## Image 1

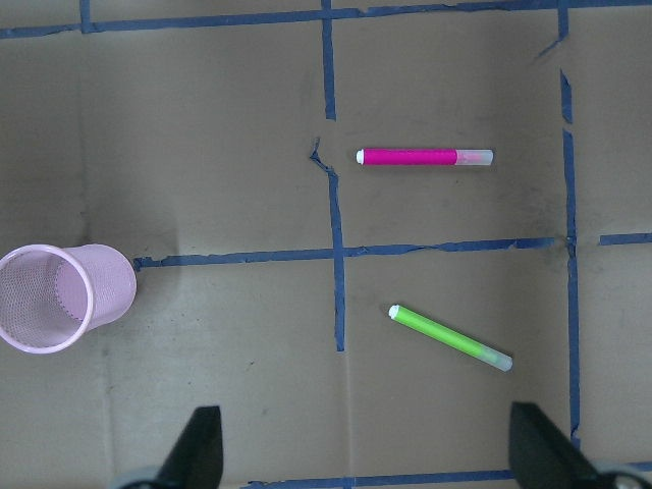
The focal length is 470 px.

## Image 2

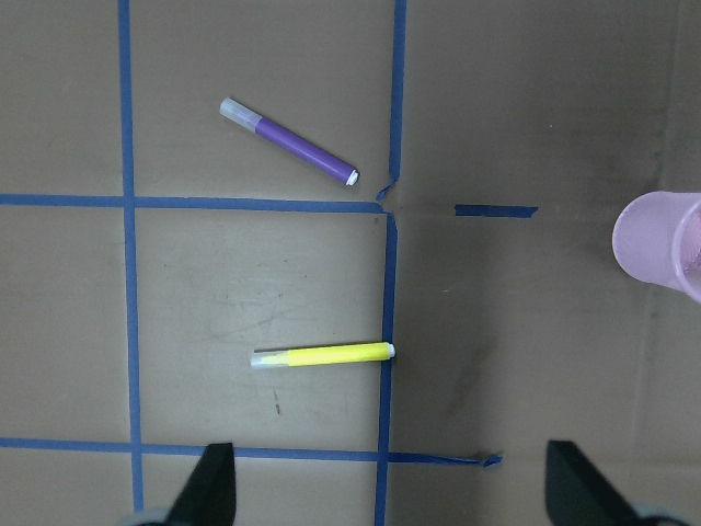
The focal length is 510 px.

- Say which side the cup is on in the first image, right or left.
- left
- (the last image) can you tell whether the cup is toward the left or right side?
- right
